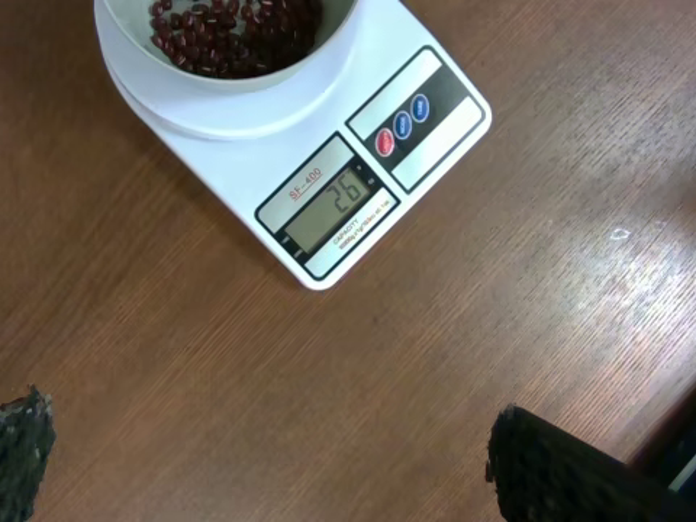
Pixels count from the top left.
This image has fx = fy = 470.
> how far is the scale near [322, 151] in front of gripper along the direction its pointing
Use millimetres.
198
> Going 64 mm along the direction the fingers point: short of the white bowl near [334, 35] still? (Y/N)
Y.
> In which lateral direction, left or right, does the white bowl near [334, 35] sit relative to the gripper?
right
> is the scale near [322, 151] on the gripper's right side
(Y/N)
Y.
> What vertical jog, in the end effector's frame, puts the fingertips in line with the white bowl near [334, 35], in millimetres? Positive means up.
+71
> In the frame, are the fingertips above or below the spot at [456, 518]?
Above.
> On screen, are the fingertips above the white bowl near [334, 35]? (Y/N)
N.
